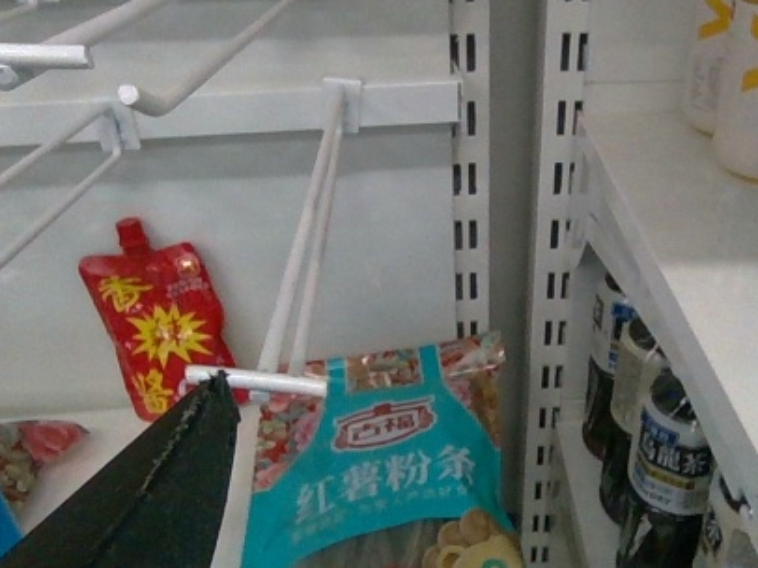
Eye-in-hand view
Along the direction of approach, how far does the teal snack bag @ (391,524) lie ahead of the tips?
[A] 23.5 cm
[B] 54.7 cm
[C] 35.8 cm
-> A
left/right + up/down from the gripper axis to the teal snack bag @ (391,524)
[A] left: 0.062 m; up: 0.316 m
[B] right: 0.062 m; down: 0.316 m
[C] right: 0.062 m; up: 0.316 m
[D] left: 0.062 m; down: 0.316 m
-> D
